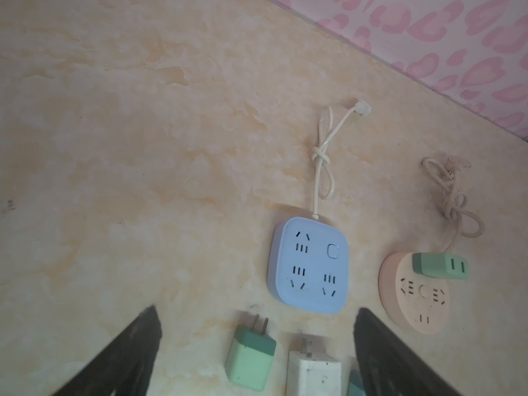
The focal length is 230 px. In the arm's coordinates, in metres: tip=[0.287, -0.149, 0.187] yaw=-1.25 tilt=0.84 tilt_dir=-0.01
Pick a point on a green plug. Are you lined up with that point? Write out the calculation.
Green plug: at (435, 265)
Spot straight below the gripper: (197, 290)
Error right in the image: about 0.293 m
Error up in the image: about 0.023 m
Image right, in the arm's axes = (cos(yaw), sin(yaw)) = (cos(-1.25), sin(-1.25)) = (0.315, -0.949)
Image up, in the arm's axes = (-sin(yaw), cos(yaw)) = (0.949, 0.315)
Move = error right * image right + error up * image up = 0.293 * (0.315, -0.949) + 0.023 * (0.949, 0.315) = (0.114, -0.271) m
Goal = tip + move = (0.287, -0.149) + (0.114, -0.271) = (0.401, -0.420) m
Distance to move = sqrt(0.114^2 + (-0.271)^2) = 0.294 m
Lined up (within 0.02 m)? 0.294 >= 0.02, so no
